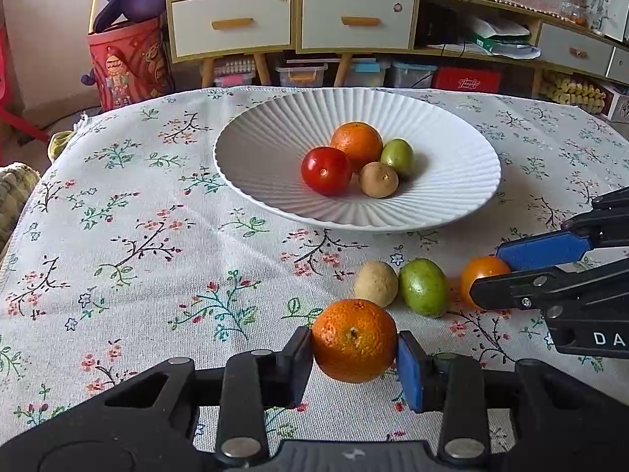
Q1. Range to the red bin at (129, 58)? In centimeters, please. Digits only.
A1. 90.4

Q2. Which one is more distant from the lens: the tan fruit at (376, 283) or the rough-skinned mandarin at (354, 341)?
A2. tan fruit

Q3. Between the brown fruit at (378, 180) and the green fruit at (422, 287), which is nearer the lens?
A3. green fruit

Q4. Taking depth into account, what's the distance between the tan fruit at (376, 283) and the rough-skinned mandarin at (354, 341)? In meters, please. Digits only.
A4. 0.064

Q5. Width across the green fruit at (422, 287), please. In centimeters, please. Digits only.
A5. 2.7

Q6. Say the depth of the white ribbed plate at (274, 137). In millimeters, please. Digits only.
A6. 298

